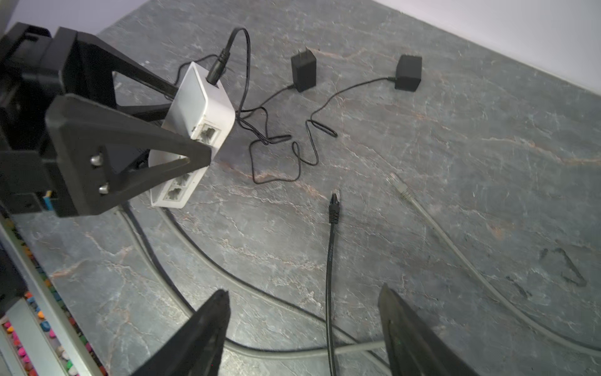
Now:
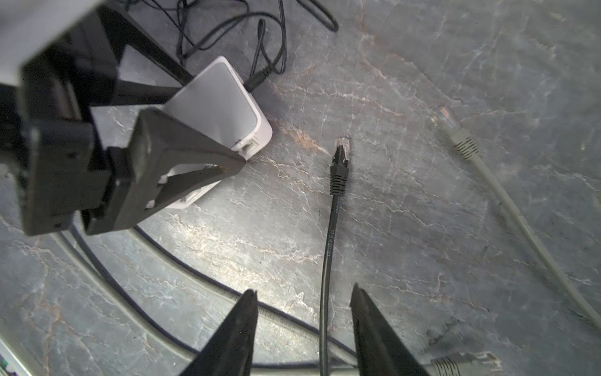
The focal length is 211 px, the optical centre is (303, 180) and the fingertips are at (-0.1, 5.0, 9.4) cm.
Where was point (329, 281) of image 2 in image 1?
[330, 282]
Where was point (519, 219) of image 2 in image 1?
[445, 238]
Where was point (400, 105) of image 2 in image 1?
[368, 171]
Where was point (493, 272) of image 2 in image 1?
[436, 272]
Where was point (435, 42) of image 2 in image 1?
[384, 139]
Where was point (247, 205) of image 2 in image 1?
[275, 232]
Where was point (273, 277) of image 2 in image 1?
[292, 281]
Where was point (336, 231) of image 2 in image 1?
[333, 248]
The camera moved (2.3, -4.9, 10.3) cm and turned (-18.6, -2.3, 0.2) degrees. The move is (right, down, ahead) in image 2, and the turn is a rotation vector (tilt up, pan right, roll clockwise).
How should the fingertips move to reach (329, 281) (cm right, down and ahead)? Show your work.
In image 1: (330, 282)
Lens distortion: small
Without the rotation = (330, 282) rotated by (18.6, 2.3, -0.2) degrees = (336, 207)
Shift in y = 207 − 281 = -74 px
Pixels from centre = 207 − 180 = 27 px
Depth = (focal length × move down − pixels from centre × move ahead) / shift = (211 × (-4.9) − 27 × 10.3) / (-74) = (-1033.9 − 278.1) / (-74) = -1312 / (-74) = 17.7 cm
Right of the camera ≈ 2.1 cm
Down from the camera ≈ 7.9 cm
From the fingertips = (right, down, depth) − fingertips = (2.1, 7.9, 17.7) − (-0.1, 5.0, 9.4) = (2.2, 2.9, 8.3) cm
Between the fingers? no
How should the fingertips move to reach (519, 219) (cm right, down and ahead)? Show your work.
In image 1: (445, 238)
Lens distortion: small
Without the rotation = (445, 238) rotated by (18.6, 2.3, -0.2) degrees = (453, 168)
Shift in x = 453 − 519 = -66 px
Pixels from centre = 453 − 303 = 150 px
Depth = (focal length × move right − pixels from centre × move ahead) / shift = (211 × 2.3 − 150 × 10.3) / (-66) = (485.3 − 1545) / (-66) = -1059.7 / (-66) = 16.1 cm
Right of the camera ≈ 16.5 cm
Down from the camera ≈ 2.8 cm
From the fingertips = (right, down, depth) − fingertips = (16.5, 2.8, 16.1) − (-0.1, 5.0, 9.4) = (16.6, -2.2, 6.7) cm
Between the fingers? no
